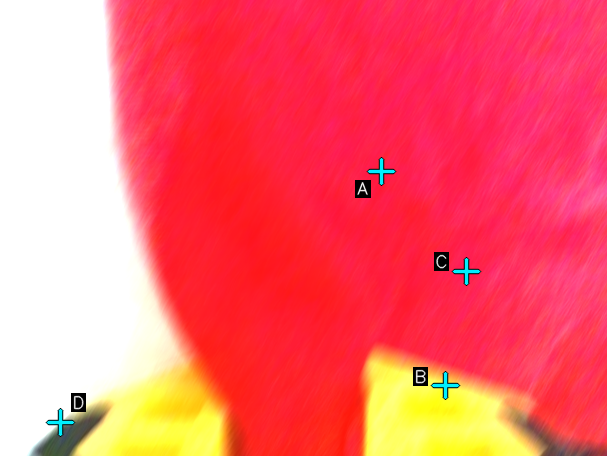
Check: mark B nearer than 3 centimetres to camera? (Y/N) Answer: N
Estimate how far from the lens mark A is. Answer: 9.2 centimetres
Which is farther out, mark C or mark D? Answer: mark C
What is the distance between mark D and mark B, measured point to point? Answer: 8.1 centimetres
